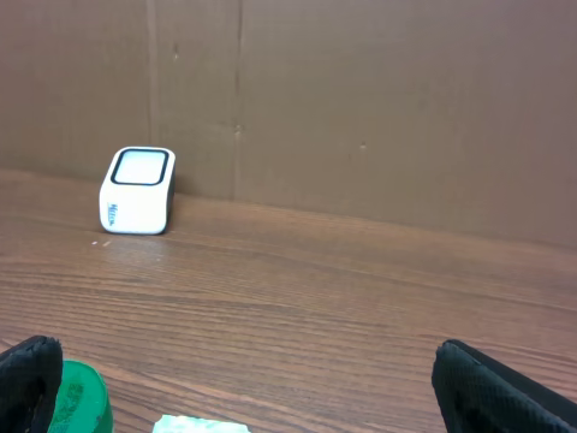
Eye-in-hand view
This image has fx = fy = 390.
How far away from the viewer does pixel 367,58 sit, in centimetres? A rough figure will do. About 54 cm from the camera.
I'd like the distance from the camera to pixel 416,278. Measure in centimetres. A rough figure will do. Close to 49 cm.
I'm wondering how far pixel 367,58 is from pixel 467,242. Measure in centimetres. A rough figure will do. I'd say 30 cm.
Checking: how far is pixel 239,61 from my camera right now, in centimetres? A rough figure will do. I'd say 56 cm.
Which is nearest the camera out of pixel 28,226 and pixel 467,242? It looks like pixel 28,226 is nearer.
